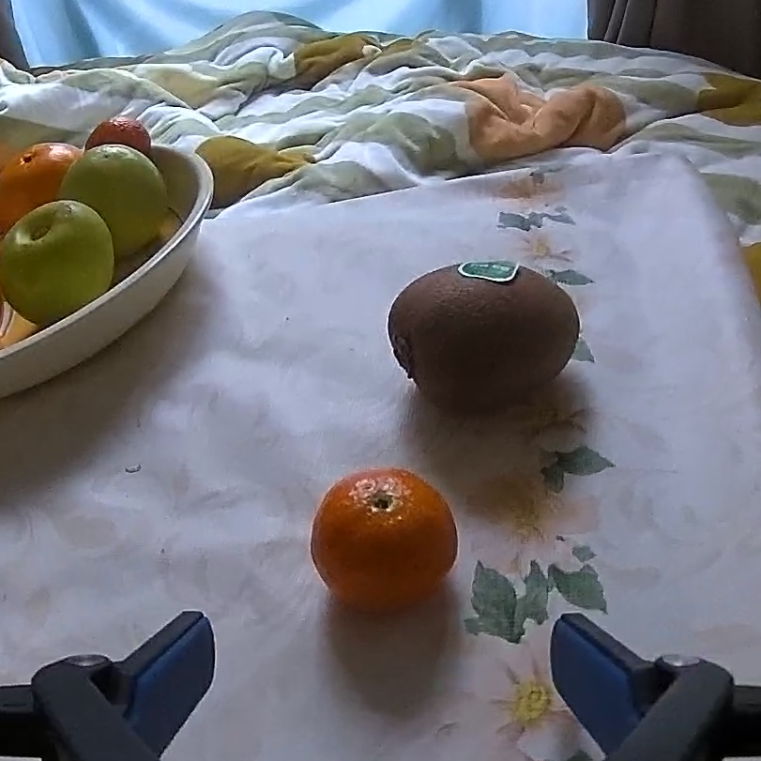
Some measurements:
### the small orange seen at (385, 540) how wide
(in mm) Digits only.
37

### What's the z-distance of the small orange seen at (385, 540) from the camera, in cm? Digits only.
16.8

